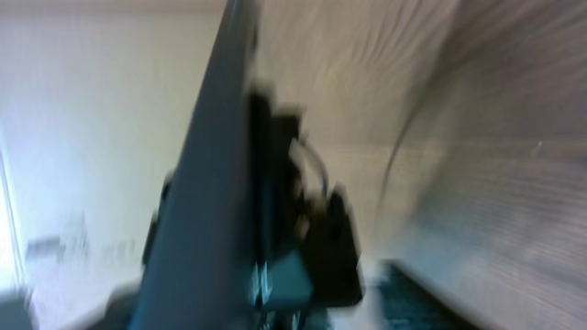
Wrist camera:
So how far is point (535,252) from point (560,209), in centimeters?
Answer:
3.4 cm
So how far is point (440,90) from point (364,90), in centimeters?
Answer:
12.1 cm
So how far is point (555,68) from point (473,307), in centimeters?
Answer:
18.6 cm
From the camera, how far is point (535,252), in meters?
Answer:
0.178 m
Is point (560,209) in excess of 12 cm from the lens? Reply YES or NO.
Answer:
YES
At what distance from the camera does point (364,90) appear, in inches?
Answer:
13.4 in
